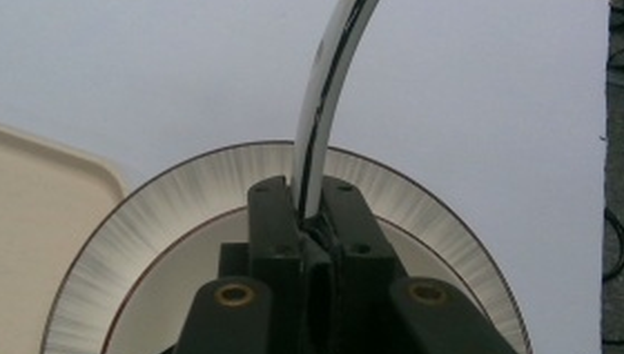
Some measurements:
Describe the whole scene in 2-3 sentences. A dark gripper in the foreground holds a shiny curved metal strip above a pale plate with a streaked grey rim and dark lines around it. The plate sits on a white surface, with the corner of a beige tray-like object at the left. Along the right edge there's a darker grey area with some black cables.
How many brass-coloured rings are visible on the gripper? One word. Two
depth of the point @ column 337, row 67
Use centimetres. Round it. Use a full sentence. The point @ column 337, row 67 appears at a camera distance of 9 cm.
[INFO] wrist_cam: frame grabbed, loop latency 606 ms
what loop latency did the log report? 606 ms
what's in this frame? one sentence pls A black gripper is holding a shiny, curved metal piece over a round plate with a patterned rim.
